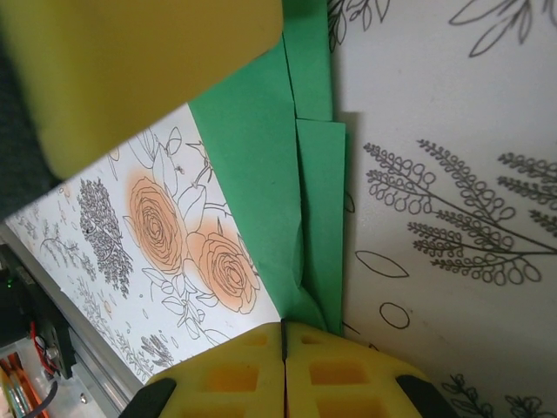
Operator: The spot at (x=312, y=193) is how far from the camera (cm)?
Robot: About 7.3cm
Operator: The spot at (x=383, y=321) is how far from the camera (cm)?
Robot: About 7.2cm
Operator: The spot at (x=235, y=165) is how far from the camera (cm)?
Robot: About 8.5cm
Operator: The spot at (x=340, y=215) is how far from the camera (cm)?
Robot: About 7.0cm
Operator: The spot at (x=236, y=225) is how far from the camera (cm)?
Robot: About 9.1cm
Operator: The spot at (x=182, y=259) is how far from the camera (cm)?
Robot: About 12.4cm
